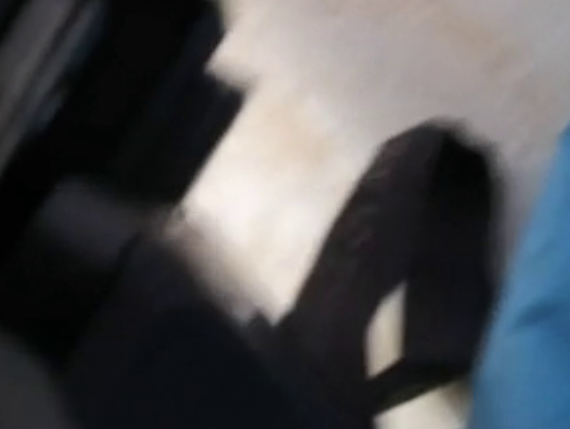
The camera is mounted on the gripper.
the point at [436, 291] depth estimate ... 8.5 in.
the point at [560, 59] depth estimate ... 9.6 in.
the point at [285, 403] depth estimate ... 4.0 in.
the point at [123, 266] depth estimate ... 3.7 in.
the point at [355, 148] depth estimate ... 10.7 in.
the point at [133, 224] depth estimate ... 3.8 in.
